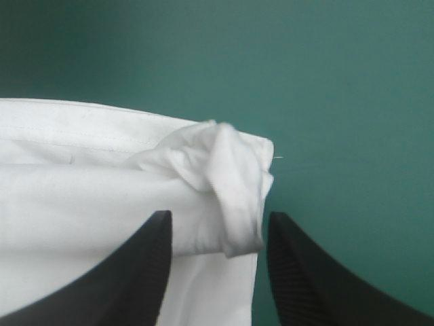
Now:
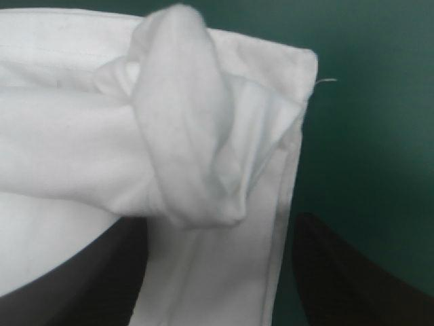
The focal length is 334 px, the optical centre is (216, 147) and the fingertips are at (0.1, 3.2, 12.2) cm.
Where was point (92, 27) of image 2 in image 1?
[111, 118]
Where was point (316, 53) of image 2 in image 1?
[272, 141]
